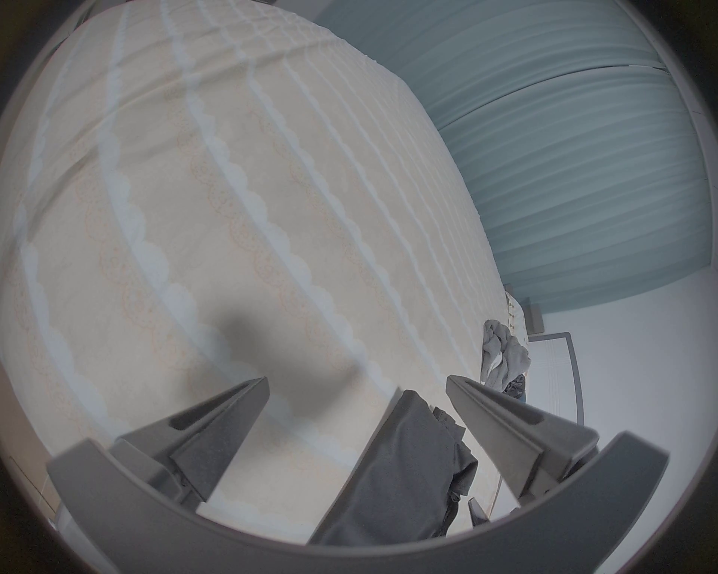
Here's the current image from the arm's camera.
Q: Could you tell me how far apart the spot at pixel (373, 135) and the spot at pixel (437, 236) really are? In inches, please.
A: ~8.4 inches
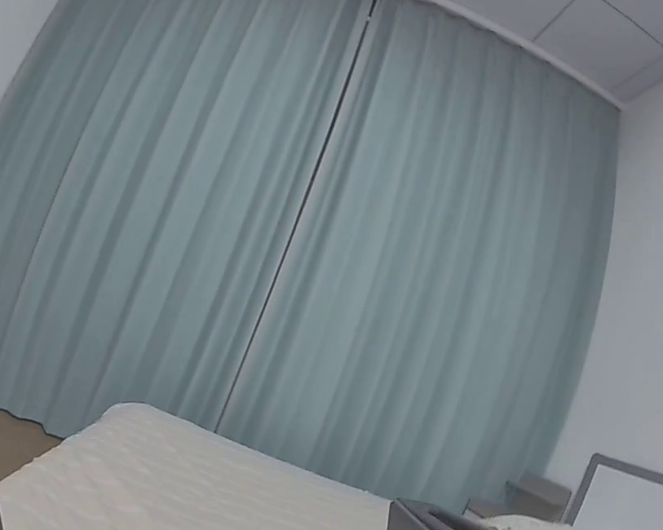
Q: Could you tell me how far apart the spot at pixel (246, 439) and the spot at pixel (350, 182) really are? In inches, please.
A: ~48.2 inches
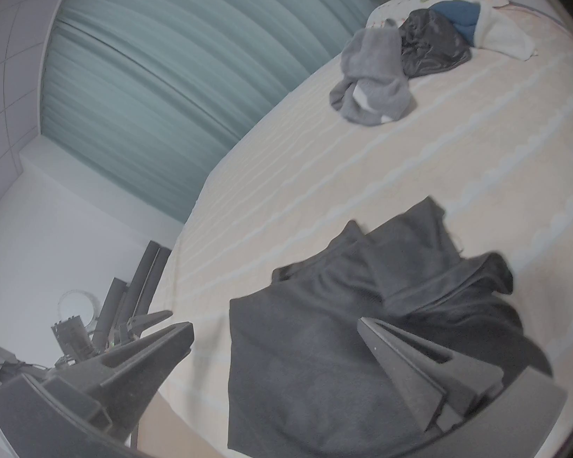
Q: Could you tell me how far apart the spot at pixel (118, 288) and the spot at pixel (270, 401) really are? In inches, please.
A: ~91.8 inches
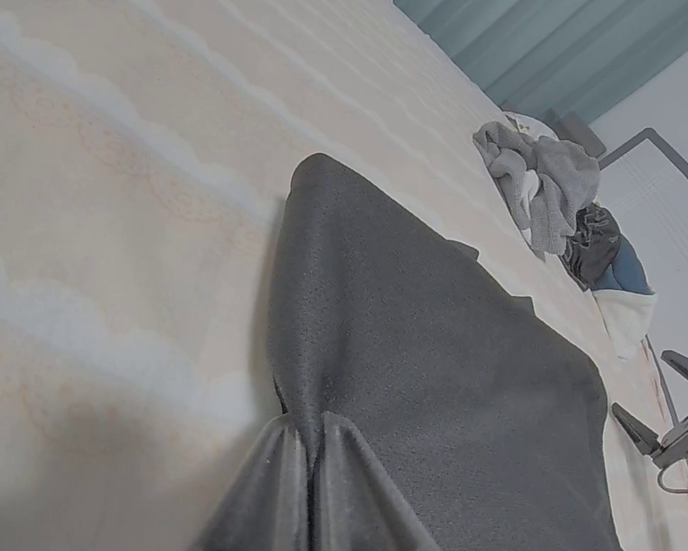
Q: Could you tell me how far apart the spot at pixel (489, 442) and the spot at pixel (519, 28) really are? In inches, please.
A: ~63.4 inches
